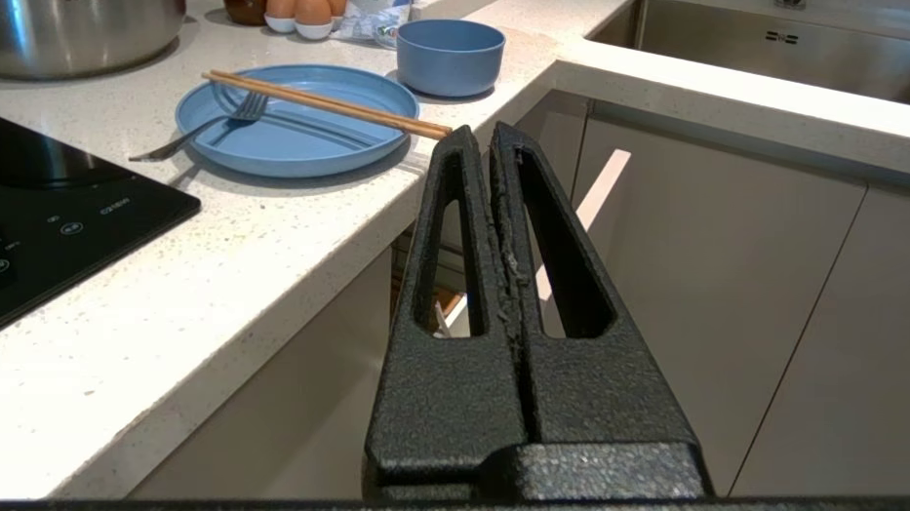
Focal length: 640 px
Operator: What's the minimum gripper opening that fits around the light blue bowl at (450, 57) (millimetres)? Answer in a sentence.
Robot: Edge to edge, the light blue bowl at (450, 57) spans 106 millimetres.
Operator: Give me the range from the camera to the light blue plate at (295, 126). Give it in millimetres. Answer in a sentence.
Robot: The light blue plate at (295, 126) is at a depth of 560 millimetres.
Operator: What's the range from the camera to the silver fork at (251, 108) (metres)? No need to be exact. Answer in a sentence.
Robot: The camera sees the silver fork at (251, 108) at a depth of 0.57 metres.
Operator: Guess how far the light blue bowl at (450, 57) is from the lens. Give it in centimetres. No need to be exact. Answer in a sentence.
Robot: In camera coordinates, the light blue bowl at (450, 57) has a depth of 62 centimetres.
